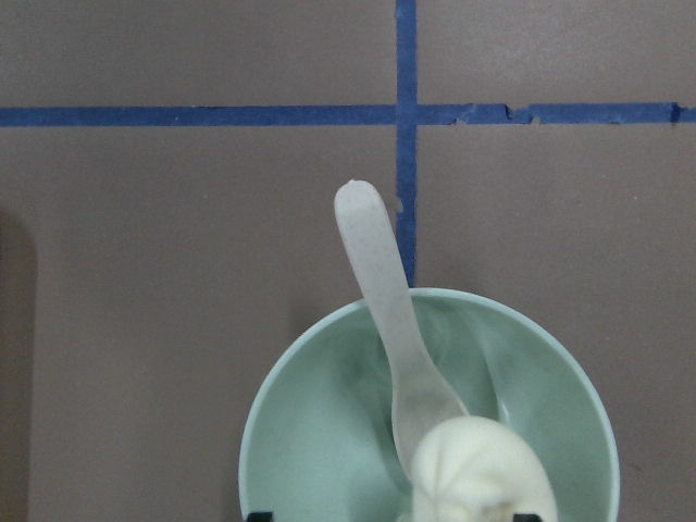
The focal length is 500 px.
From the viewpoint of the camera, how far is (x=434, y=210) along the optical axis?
0.787 ft

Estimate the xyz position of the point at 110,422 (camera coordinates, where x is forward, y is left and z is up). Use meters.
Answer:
(0.244, 0.116, -0.079)

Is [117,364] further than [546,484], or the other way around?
[117,364]

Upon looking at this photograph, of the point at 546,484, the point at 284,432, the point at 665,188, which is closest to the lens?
the point at 546,484

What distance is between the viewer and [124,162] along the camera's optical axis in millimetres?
250

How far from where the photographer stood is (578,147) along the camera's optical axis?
23.7cm

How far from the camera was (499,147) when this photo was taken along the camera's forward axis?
9.42 inches

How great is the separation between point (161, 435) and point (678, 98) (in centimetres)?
29.3

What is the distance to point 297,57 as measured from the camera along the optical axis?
0.811 ft

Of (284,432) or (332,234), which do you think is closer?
(284,432)

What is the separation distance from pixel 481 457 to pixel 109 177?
21.2 cm

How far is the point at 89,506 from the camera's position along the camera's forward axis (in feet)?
0.797

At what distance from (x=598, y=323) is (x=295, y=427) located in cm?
14.6

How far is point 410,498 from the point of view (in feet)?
0.748

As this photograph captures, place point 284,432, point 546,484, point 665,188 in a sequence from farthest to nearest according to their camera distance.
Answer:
point 665,188
point 284,432
point 546,484

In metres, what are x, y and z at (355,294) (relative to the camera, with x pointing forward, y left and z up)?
(0.241, -0.003, -0.017)

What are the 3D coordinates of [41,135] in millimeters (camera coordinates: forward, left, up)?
(253, 155, 63)

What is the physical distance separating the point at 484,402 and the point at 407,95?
14.9 cm

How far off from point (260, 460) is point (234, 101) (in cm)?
16.6

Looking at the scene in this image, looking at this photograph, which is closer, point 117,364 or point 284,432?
point 284,432

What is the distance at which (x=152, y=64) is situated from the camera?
0.826 feet

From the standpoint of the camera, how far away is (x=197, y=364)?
9.58 inches

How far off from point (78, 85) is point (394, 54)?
0.522 feet
